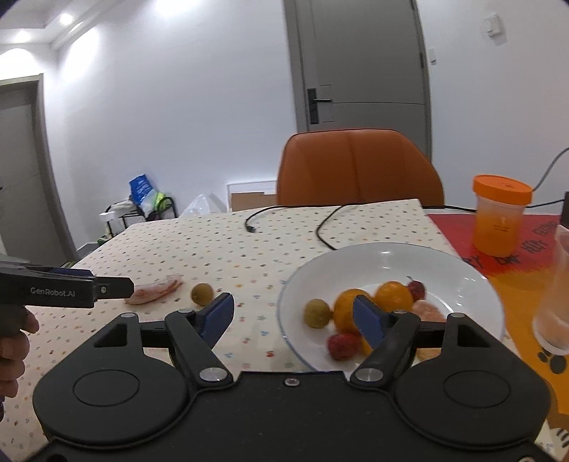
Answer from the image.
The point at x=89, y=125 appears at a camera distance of 171.4 centimetres.
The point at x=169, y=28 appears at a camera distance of 135.8 centimetres.
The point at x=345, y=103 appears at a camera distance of 150.5 centimetres.
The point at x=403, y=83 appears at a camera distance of 139.2 centimetres.
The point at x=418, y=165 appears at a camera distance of 66.6 centimetres.
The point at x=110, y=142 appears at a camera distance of 177.0 centimetres.
